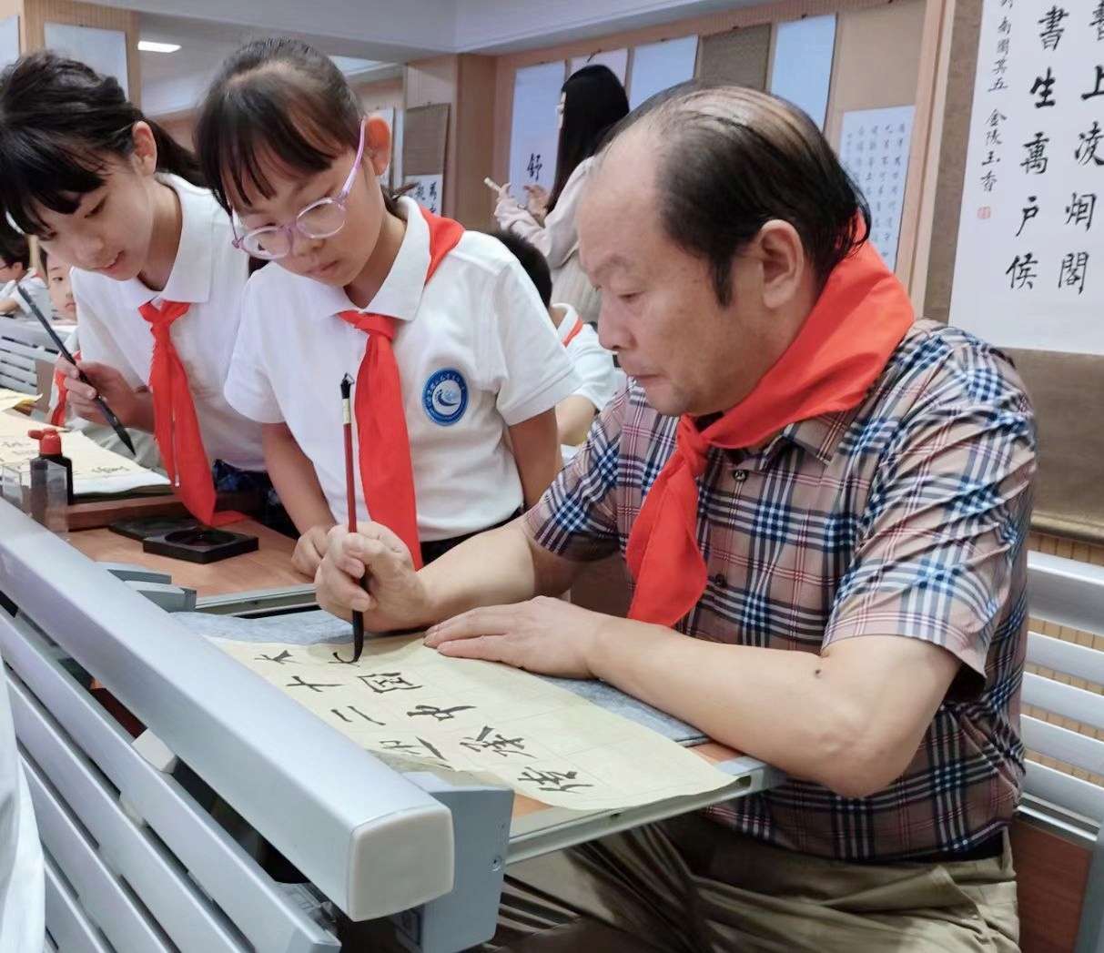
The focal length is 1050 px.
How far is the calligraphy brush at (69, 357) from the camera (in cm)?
174.1
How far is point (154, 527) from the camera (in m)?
1.591
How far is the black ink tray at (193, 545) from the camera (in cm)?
148.6
